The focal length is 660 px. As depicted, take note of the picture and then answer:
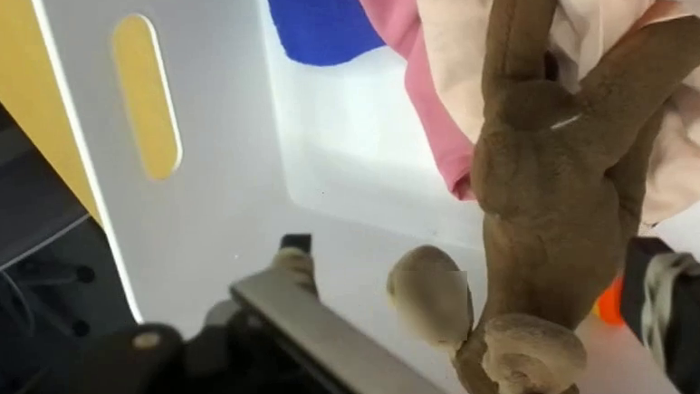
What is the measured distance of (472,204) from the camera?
446mm

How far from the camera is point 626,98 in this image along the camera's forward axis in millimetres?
222

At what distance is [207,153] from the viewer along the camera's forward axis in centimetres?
44.3

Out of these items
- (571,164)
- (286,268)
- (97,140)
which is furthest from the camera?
(97,140)

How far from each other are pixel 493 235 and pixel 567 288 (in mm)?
31

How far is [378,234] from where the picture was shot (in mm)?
500

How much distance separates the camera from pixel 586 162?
223mm

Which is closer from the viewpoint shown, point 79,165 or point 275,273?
point 275,273

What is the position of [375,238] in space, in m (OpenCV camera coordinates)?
(0.019, 0.031, 0.496)

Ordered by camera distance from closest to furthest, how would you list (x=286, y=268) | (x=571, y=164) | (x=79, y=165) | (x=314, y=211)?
1. (x=286, y=268)
2. (x=571, y=164)
3. (x=314, y=211)
4. (x=79, y=165)

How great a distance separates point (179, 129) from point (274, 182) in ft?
0.367

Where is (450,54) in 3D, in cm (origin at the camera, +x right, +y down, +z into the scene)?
(4.6, -6.5, 30.3)

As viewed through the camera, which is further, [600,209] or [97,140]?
[97,140]

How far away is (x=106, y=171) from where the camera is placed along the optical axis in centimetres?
37.3

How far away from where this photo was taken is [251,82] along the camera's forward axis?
1.519 feet

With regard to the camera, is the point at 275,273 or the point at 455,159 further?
the point at 455,159

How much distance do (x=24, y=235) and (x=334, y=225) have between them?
40.0 cm

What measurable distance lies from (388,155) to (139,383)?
1.226 ft

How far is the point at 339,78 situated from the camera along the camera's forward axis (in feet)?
1.467

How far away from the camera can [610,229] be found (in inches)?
9.06

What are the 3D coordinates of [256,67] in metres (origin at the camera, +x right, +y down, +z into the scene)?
(-0.065, -0.091, 0.462)

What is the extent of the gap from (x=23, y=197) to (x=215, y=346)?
2.347ft

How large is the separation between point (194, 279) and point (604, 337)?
0.865 feet
